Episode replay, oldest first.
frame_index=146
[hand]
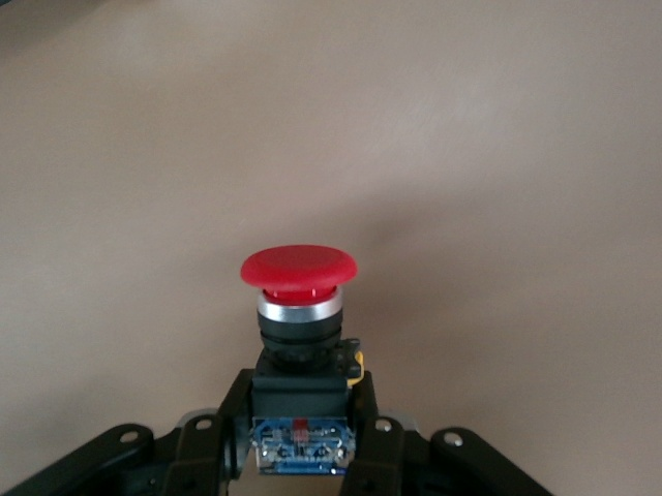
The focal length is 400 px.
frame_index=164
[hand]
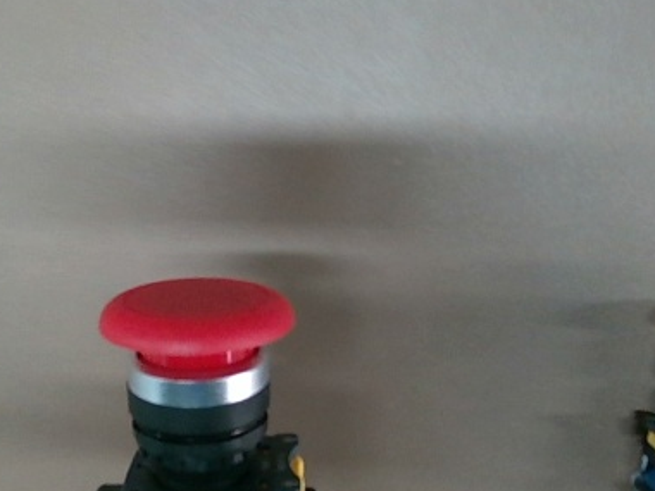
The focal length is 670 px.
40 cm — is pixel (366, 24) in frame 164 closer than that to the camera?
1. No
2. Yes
2
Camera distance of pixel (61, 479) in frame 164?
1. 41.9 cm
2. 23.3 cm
2
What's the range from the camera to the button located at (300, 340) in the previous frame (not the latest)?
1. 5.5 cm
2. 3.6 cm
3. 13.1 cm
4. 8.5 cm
3
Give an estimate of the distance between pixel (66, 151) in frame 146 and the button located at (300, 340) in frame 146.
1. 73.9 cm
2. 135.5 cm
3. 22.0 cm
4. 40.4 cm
4
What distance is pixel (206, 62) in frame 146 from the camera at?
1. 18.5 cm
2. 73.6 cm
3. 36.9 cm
3
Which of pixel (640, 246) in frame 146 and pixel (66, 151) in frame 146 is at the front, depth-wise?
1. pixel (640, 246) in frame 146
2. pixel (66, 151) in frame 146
1
